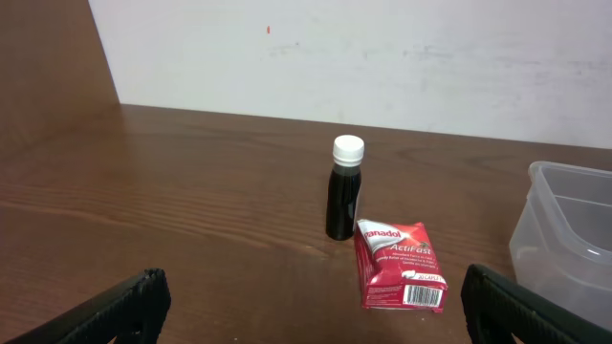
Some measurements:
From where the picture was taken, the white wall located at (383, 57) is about 21.1 inches away.
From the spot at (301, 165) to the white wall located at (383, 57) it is 9.5 inches.
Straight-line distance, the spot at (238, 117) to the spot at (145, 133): 7.0 inches.
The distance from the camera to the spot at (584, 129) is 21.1 inches.
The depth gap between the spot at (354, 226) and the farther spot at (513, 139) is 8.7 inches.
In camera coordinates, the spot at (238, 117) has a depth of 25.5 inches.
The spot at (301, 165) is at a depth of 19.0 inches.
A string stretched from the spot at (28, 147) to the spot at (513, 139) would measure 33.6 inches.
